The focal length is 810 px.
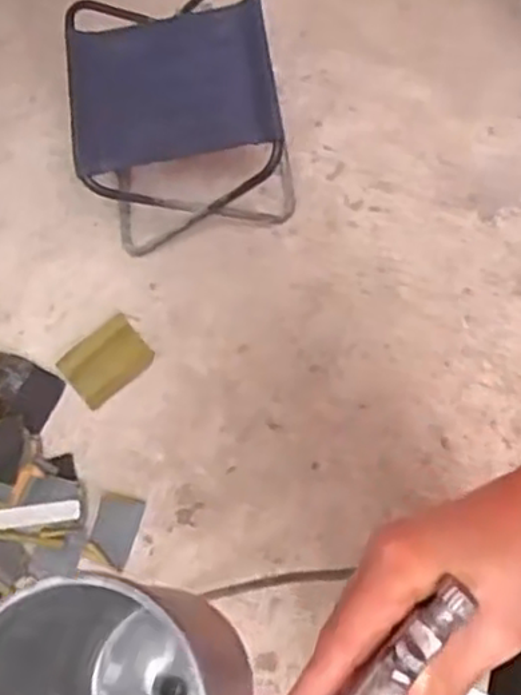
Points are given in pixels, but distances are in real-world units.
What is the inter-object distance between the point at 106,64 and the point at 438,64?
65.0 cm

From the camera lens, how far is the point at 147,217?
4.547 feet

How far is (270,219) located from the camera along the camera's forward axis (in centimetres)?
140.0

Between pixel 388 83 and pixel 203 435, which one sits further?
pixel 388 83

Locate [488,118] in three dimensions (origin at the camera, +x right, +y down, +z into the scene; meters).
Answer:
(0.416, -0.418, 1.434)

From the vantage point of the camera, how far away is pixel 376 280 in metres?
1.38

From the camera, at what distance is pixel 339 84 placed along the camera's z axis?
1.46 metres

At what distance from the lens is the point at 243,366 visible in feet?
4.47

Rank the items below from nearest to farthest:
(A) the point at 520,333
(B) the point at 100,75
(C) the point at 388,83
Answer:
(B) the point at 100,75, (A) the point at 520,333, (C) the point at 388,83

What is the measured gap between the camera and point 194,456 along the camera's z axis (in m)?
1.33

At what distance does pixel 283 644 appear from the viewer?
1225mm

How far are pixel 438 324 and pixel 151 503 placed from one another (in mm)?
549

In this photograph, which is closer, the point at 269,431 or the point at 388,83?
the point at 269,431

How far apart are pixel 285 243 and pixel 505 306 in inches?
15.41

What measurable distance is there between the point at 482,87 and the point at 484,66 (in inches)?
1.87

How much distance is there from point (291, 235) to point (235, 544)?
525mm

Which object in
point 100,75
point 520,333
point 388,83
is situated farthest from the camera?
point 388,83

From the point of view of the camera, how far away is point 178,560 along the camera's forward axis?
1.29 m

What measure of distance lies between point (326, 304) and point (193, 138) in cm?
38.0

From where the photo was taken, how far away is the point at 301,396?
134.6 cm

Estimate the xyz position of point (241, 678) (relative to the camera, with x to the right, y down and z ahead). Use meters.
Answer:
(-0.007, 0.127, 0.323)

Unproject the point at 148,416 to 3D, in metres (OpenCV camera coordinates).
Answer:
(-0.182, 0.111, 1.336)
